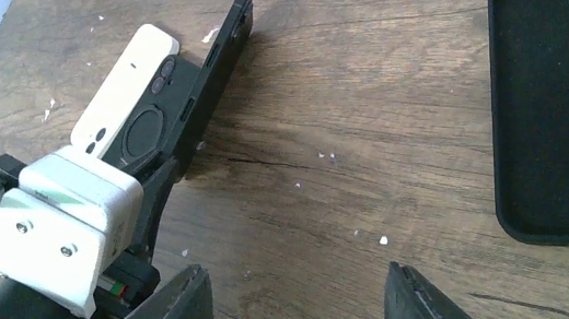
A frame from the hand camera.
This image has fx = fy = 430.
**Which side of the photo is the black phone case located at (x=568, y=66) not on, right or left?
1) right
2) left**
2)

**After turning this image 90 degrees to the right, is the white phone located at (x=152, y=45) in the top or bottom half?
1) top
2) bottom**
1)

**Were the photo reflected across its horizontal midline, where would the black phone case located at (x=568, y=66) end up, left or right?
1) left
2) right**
2)

